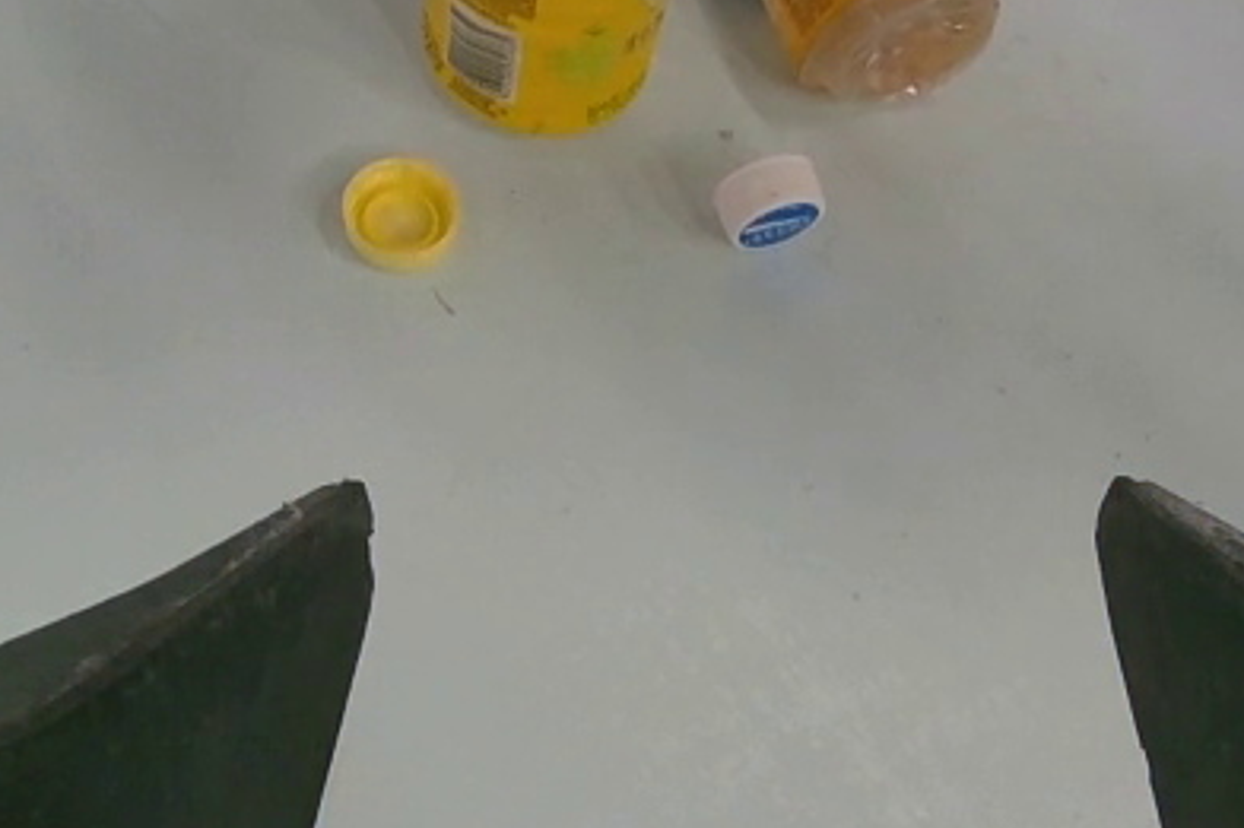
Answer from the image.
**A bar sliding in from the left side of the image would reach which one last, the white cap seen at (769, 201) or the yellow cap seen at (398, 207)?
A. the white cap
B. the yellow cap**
A

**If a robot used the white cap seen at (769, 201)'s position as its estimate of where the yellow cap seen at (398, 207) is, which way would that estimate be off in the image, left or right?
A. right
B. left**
A

